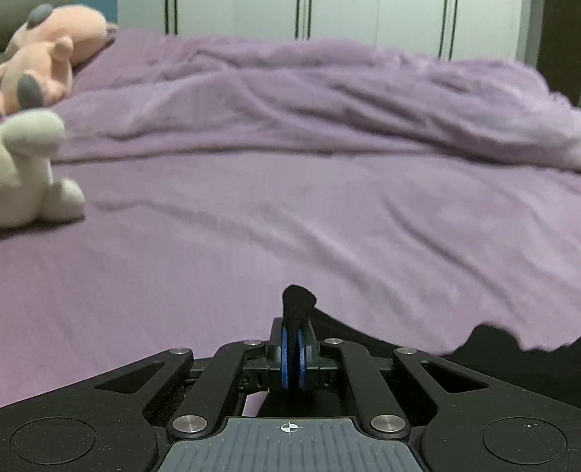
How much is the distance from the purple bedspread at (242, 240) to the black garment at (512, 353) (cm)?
about 25.7 centimetres

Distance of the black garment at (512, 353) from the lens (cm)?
about 19.4 centimetres

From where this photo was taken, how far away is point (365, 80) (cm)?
about 55.9 centimetres

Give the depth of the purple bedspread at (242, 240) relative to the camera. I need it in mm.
about 325 millimetres

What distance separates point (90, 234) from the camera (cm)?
about 32.9 centimetres

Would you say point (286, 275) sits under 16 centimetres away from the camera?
nope

